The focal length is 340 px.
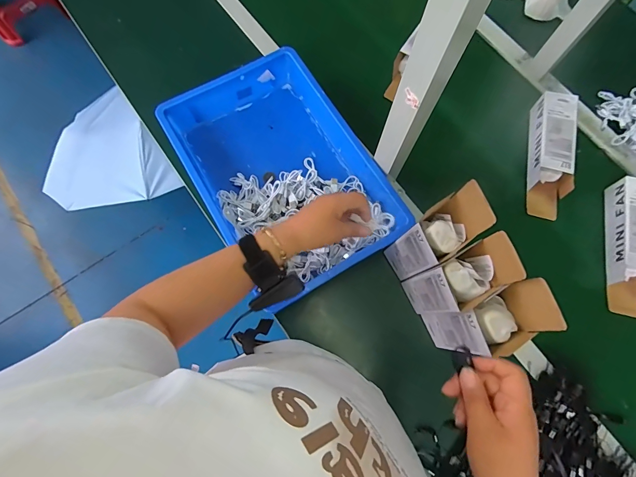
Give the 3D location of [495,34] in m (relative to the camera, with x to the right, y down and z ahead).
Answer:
(0.413, -0.476, 0.788)

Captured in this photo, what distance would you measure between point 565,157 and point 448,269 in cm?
39.7

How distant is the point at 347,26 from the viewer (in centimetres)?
90.0

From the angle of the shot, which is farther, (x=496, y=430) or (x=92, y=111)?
(x=92, y=111)

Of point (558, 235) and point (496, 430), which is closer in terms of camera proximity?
point (496, 430)

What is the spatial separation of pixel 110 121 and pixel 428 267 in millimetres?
1042

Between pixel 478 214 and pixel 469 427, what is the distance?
9.40 inches

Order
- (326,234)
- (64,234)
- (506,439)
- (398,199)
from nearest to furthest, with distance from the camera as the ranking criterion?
(506,439) < (326,234) < (398,199) < (64,234)

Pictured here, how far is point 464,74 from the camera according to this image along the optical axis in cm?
84.3

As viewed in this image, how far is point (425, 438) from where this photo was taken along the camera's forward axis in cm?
55.2

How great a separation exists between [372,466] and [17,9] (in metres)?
2.55

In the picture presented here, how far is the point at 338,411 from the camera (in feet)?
0.72

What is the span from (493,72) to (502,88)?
0.04 metres

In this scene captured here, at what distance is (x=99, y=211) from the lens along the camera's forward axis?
4.703 feet

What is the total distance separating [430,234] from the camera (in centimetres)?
46.4

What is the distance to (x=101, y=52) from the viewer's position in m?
0.77

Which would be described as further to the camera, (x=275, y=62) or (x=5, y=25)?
(x=5, y=25)

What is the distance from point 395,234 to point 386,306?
0.25 meters

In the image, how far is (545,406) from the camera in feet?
1.80

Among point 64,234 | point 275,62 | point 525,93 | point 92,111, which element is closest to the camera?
point 275,62

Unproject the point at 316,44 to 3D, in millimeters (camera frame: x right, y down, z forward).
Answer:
(-5, -521, 907)

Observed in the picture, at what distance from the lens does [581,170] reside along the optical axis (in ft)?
2.36

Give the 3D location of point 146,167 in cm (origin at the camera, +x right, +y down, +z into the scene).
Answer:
(-42.9, -17.8, 84.1)
